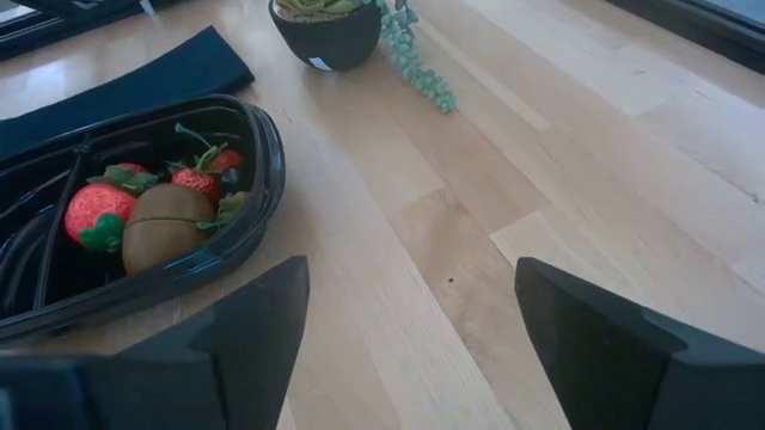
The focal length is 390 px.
Operator: How far should you strafe to line up with the brown kiwi, in cm?
Robot: left by 13.6 cm
Operator: How far past the fingertips, in the pointing direction, is the brown kiwi, in cm?
Robot: 11.5 cm
